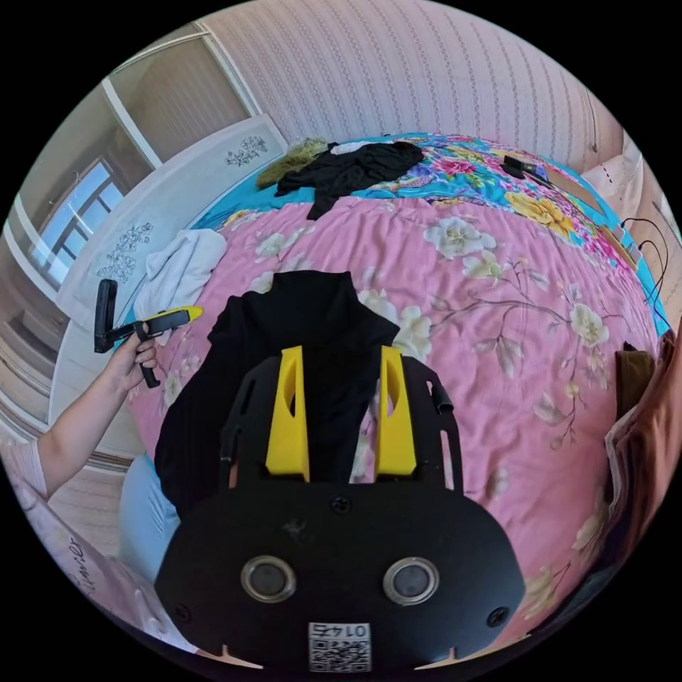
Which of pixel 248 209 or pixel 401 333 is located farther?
pixel 248 209

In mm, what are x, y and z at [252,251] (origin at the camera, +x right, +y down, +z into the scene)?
(-223, -238, 435)

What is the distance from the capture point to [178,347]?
370mm

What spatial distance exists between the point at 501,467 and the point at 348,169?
811 mm

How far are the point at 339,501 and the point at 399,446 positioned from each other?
2.9 centimetres

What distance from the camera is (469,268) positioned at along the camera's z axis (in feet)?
0.804

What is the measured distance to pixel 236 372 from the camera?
0.909ft

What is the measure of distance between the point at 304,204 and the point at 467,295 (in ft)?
1.685

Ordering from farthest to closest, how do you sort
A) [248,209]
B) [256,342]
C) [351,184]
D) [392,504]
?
[248,209] → [351,184] → [256,342] → [392,504]

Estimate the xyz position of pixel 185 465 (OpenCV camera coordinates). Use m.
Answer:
(-0.241, 0.182, 0.217)

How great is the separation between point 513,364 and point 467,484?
0.470 ft

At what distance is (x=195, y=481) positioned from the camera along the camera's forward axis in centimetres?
20.5

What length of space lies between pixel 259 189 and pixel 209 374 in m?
1.013

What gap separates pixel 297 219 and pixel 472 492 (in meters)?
0.628

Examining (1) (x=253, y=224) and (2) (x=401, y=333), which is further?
(1) (x=253, y=224)

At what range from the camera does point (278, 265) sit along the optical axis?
387 mm

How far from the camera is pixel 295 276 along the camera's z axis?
1.073 ft

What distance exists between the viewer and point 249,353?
29.2 cm

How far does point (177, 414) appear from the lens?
10.35 inches

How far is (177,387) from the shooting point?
31.6 centimetres

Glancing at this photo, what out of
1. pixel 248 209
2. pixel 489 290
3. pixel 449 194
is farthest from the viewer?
pixel 248 209

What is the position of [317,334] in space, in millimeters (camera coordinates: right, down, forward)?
(-34, -17, 275)

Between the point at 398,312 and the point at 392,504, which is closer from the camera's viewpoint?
the point at 392,504
